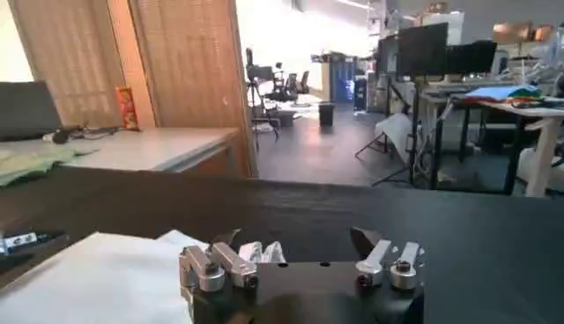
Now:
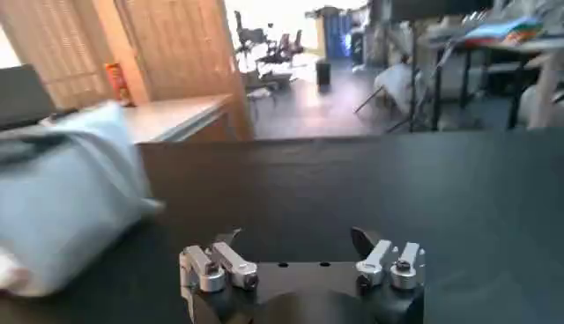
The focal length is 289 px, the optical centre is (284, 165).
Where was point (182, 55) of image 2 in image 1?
[193, 86]
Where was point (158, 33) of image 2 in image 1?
[172, 64]
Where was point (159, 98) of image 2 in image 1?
[165, 125]
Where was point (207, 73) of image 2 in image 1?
[216, 106]
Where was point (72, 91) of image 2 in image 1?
[80, 108]
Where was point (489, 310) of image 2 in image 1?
out of view
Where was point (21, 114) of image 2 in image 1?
[26, 128]
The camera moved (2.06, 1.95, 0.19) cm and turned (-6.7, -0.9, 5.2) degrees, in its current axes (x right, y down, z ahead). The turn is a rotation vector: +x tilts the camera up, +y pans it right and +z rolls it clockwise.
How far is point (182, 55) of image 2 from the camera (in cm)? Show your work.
Same point in image 1: (193, 86)
Lens distortion: small
Corrected for the turn = (193, 86) rotated by (6.7, 0.9, -5.2) degrees = (186, 58)
Parallax in x = 186 − 182 = 4 px, too small to triangulate
Estimated depth ≈ 143.4 cm
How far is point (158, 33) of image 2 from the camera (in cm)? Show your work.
Same point in image 1: (172, 64)
Lens distortion: small
Corrected for the turn = (172, 64) rotated by (6.7, 0.9, -5.2) degrees = (161, 36)
Parallax in x = 161 − 158 = 3 px, too small to triangulate
Estimated depth ≈ 141.1 cm
